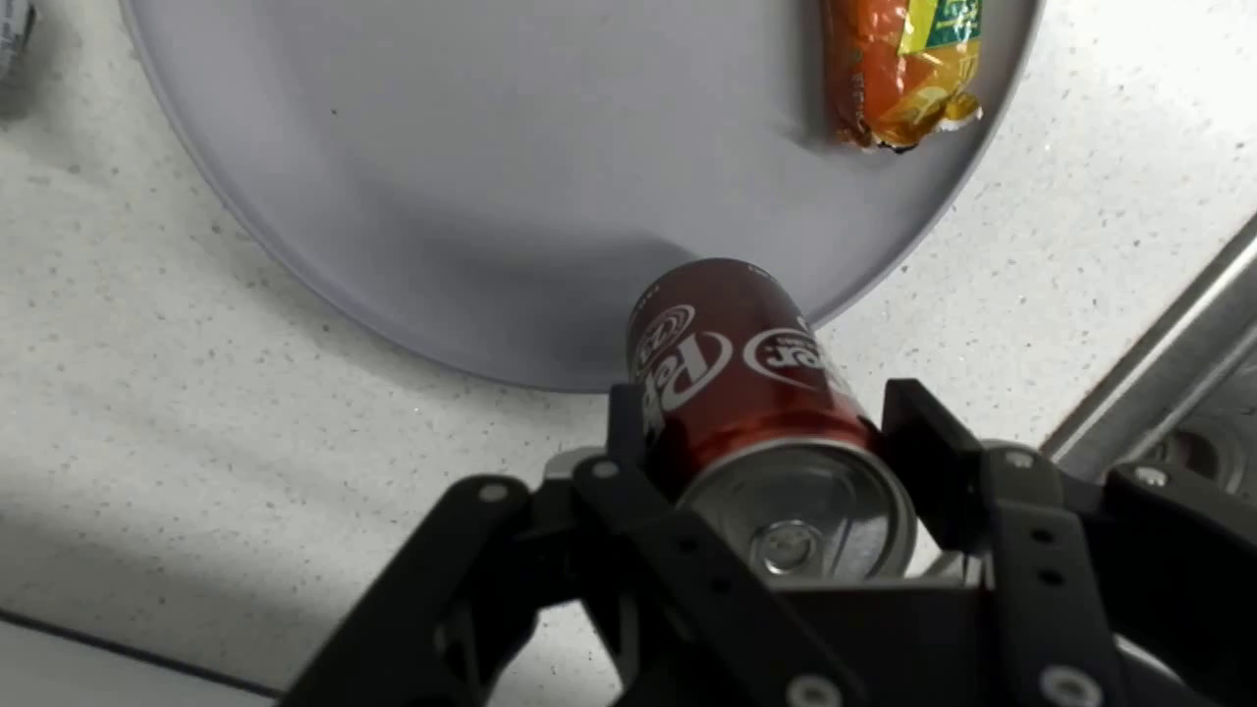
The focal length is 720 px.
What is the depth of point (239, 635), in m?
0.326
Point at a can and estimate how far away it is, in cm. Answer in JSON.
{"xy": [726, 364], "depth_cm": 15.9}
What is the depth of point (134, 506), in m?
0.293
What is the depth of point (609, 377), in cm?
26.8
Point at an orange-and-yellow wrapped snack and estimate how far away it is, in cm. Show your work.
Pixel: (899, 74)
Edges: (826, 76), (974, 76)
Size in pixels = 974 - 826 = 148 px
Real size ≈ 4.2 cm
Distance from the camera = focal length * real size / size in pixels = 720 * 4.2 / 148 = 20.4 cm
